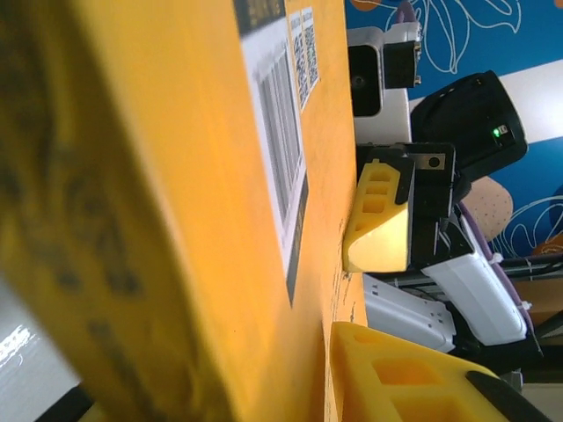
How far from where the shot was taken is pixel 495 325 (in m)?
0.387

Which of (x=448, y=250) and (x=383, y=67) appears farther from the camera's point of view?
(x=448, y=250)

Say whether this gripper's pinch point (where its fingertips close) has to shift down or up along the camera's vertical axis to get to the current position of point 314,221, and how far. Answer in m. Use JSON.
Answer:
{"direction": "up", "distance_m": 0.032}

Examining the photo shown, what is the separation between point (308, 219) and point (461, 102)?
0.684 ft

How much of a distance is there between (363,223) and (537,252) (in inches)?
27.41

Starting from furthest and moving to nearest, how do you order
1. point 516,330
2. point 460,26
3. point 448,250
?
point 460,26
point 516,330
point 448,250

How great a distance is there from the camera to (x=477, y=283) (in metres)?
0.350

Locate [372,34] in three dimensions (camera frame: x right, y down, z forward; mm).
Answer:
(46, -88, 173)

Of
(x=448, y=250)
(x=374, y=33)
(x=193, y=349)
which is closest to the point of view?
(x=193, y=349)

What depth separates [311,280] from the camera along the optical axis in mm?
89

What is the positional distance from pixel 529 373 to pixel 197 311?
61.6 centimetres

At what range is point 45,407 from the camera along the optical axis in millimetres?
239

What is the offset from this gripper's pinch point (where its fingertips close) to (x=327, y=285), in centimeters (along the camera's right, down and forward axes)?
(1.2, -1.2, 1.3)

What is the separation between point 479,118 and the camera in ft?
0.766

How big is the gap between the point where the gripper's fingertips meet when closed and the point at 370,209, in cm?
8.5

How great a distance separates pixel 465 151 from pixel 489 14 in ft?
1.374

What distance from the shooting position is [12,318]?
22.9 cm

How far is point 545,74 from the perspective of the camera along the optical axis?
53.8 centimetres

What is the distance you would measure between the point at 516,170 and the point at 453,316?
0.322 metres

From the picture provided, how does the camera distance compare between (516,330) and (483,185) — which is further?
(483,185)

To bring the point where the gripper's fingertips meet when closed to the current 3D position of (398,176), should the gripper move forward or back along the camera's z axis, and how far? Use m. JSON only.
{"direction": "forward", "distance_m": 0.075}

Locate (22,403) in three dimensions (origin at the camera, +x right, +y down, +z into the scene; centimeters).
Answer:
(-17.1, 12.7, 22.6)

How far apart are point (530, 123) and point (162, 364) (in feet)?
2.297

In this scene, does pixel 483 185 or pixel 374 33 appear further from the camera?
pixel 483 185

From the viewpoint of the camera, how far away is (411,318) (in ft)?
1.375

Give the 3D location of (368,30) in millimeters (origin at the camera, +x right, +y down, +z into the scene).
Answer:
(44, -92, 176)

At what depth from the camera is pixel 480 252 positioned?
36.3cm
